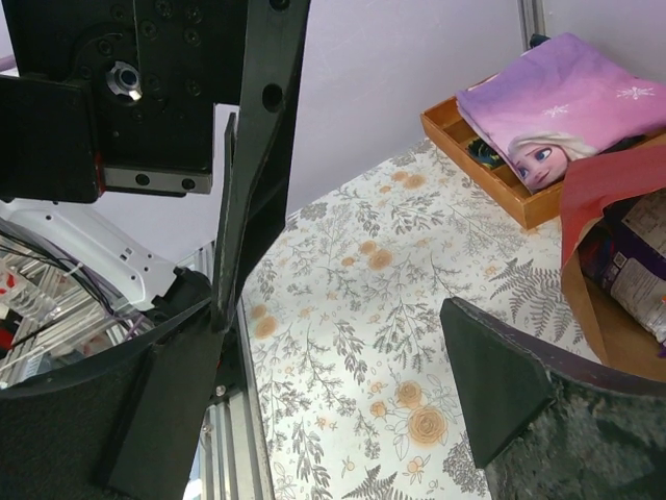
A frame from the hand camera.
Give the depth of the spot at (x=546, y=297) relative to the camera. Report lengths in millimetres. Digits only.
465
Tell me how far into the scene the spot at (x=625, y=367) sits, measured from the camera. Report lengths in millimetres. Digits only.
345
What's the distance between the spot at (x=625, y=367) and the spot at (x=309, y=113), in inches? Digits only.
25.0
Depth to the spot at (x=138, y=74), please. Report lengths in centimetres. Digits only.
15.6
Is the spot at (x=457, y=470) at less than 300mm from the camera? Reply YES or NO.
NO
